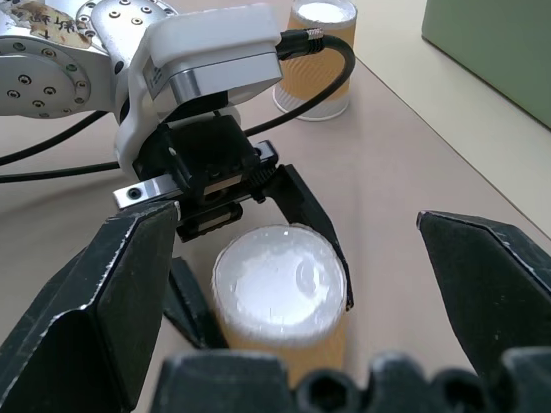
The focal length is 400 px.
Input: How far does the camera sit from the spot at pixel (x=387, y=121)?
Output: 35.0 cm
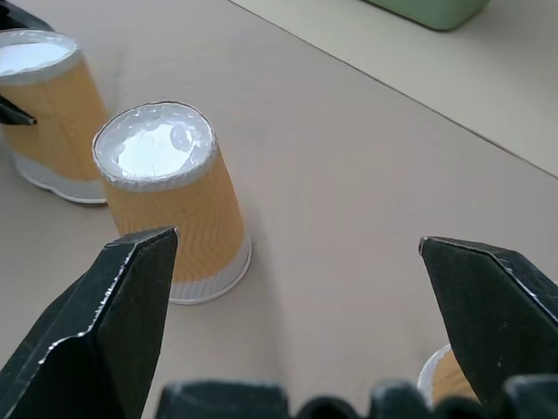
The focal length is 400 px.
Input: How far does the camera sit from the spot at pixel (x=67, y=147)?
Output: 23.6 cm
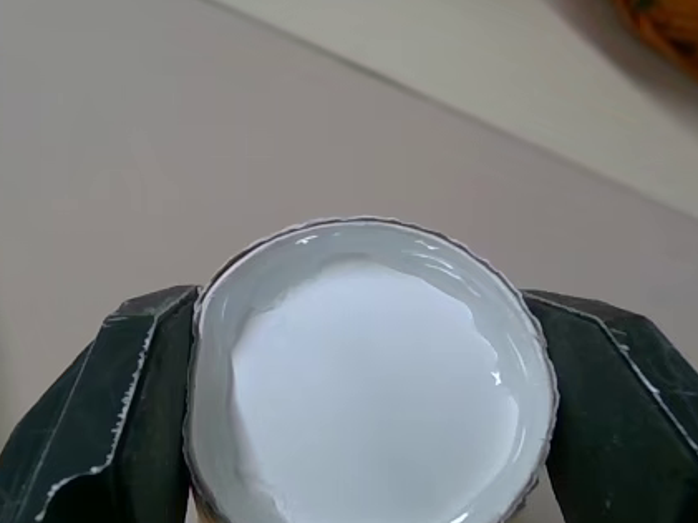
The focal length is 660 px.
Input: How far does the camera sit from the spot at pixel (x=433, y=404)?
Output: 8.5 cm
